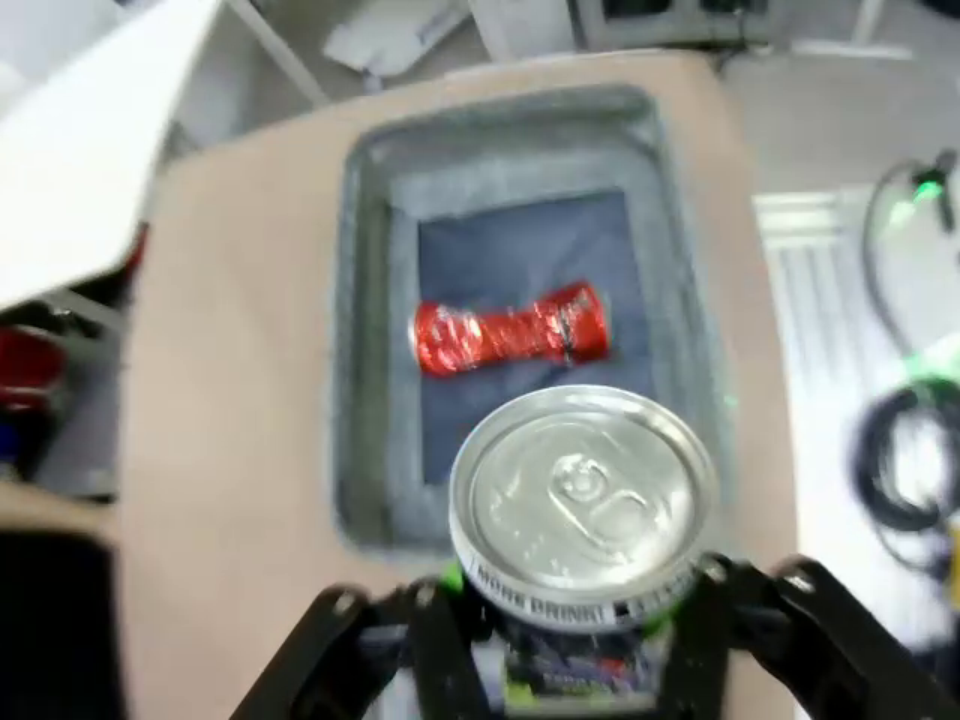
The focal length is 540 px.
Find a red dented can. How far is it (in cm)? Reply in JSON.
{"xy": [510, 335], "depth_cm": 33.3}
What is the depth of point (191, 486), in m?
0.43
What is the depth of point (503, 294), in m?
0.39
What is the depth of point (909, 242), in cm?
37.4
